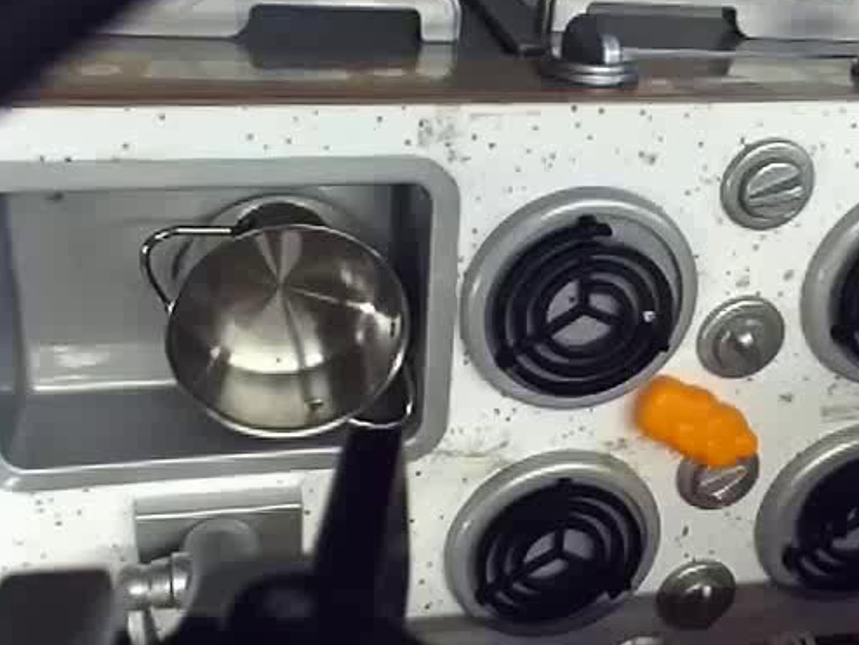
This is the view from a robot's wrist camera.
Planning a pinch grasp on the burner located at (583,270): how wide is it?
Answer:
12.5 cm
